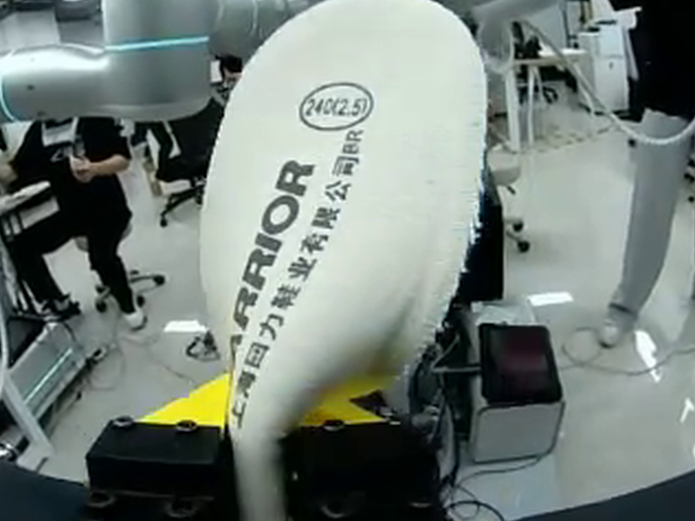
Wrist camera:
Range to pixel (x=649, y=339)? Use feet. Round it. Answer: 5 ft
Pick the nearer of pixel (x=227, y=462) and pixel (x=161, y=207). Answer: Pixel (x=227, y=462)
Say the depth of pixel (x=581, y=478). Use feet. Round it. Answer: 4 ft
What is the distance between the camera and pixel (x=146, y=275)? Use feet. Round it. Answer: 9 ft
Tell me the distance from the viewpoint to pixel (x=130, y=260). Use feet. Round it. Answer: 9 ft
